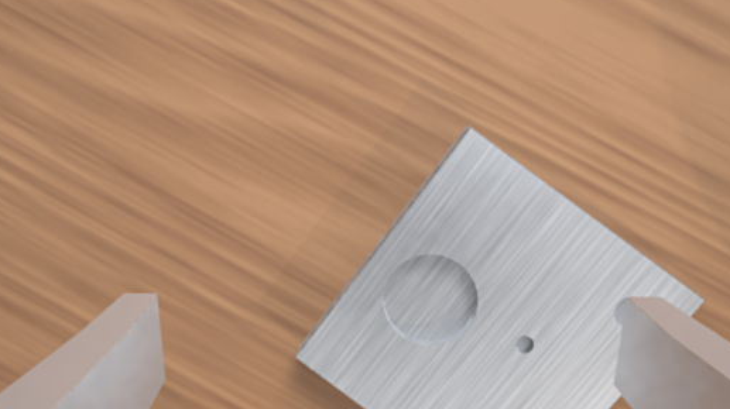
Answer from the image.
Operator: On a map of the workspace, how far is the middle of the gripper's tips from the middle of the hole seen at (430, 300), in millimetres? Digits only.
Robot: 16
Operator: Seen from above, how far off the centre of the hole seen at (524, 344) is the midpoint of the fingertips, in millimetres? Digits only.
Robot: 51
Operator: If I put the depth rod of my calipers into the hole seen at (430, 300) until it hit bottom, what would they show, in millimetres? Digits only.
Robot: 6
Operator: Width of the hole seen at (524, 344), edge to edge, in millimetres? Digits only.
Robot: 6
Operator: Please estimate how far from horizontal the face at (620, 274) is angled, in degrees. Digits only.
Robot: 0
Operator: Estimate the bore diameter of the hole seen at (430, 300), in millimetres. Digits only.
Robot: 32
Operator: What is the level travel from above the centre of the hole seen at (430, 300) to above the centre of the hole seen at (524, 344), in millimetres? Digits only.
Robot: 35
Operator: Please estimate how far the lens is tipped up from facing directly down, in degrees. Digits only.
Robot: 5
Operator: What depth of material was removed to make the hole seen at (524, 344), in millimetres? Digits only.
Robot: 5
